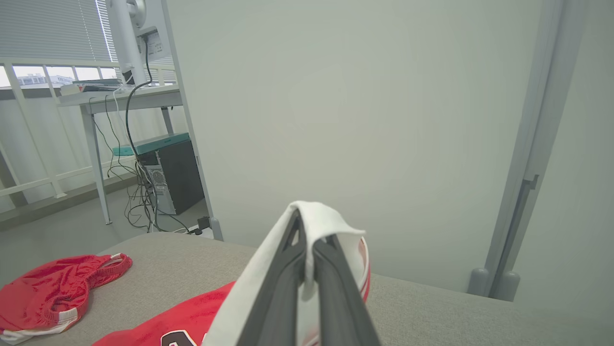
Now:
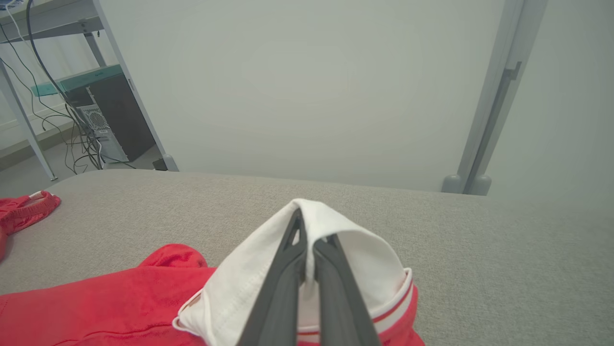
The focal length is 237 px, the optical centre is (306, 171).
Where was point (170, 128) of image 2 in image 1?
[219, 195]
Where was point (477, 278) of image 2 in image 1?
out of view
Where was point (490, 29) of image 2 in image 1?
[506, 145]
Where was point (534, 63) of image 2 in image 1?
[551, 175]
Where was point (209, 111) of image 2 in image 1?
[256, 185]
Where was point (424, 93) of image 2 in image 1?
[449, 192]
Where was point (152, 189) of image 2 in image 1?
[208, 260]
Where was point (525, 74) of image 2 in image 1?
[544, 183]
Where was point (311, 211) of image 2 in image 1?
on the gripper
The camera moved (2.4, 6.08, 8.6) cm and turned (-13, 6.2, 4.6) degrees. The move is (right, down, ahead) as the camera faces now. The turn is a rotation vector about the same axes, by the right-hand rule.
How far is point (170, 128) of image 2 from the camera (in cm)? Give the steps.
In image 1: (219, 195)
Lens distortion: small
With the camera's turn undone = (219, 195) rotated by (13, -6.2, -4.6) degrees = (189, 149)
Disparity in y = 149 - 128 = 21 px
Pixels from centre = 149 - 171 = -22 px
Depth = (focal length · move down - pixels from centre · move ahead) / disparity = (237 · 6.08 - (-22) · 8.6) / 21 = (1440.96 - (-189.2)) / 21 = 1630.16 / 21 = 77.6 cm
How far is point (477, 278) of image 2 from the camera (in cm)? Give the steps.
In image 1: out of view, so can't triangulate
Depth ≈ 22.5 cm
